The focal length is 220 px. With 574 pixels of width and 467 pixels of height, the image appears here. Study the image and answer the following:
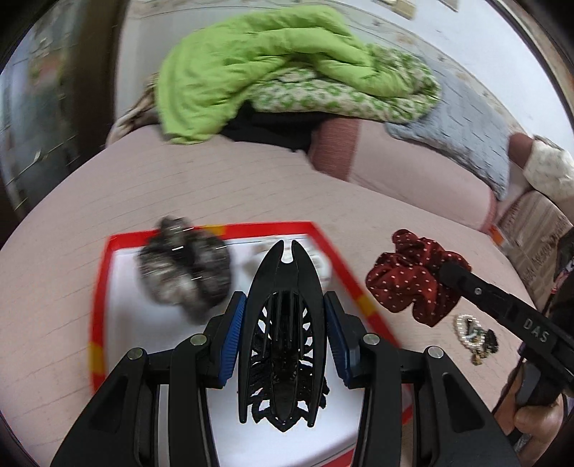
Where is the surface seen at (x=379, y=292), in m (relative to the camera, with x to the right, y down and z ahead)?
(0.071, 0.040, 0.154)

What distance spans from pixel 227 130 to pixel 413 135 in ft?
1.67

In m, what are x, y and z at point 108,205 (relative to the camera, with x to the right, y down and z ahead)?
(-0.274, -0.053, 0.258)

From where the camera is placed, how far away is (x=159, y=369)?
0.06m

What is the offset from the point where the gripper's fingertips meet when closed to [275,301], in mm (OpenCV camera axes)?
(-5, -3, -20)

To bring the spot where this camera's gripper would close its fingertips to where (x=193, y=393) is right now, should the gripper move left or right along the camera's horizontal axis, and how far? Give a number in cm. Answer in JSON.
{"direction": "left", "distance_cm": 2.7}

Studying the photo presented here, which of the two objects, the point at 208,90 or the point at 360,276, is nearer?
the point at 360,276

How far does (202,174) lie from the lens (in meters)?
0.37

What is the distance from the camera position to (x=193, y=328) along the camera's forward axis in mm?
171

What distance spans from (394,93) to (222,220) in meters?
0.55

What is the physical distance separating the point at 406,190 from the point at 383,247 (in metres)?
0.33

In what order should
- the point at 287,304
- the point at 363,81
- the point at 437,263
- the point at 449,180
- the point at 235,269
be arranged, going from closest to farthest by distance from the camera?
1. the point at 287,304
2. the point at 437,263
3. the point at 235,269
4. the point at 363,81
5. the point at 449,180

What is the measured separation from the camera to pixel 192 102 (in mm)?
403

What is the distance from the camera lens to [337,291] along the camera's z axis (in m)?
0.24

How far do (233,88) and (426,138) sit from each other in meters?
0.54

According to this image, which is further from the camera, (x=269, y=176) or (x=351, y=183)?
(x=351, y=183)

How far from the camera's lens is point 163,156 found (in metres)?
0.39

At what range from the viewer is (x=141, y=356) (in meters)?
0.06

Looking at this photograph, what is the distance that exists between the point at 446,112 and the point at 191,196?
2.420 feet

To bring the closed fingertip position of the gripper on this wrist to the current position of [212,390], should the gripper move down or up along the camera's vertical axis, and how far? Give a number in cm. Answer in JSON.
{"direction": "down", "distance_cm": 8.1}

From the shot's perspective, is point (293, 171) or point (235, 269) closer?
point (235, 269)

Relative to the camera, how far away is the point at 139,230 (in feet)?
0.80

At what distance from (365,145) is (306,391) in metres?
0.57

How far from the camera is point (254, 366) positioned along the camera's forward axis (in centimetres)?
9.4

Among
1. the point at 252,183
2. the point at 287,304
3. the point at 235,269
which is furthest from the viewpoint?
the point at 252,183

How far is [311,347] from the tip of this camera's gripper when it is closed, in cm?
4.0

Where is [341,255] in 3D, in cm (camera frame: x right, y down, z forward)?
(8.0, 2.2, 31.0)
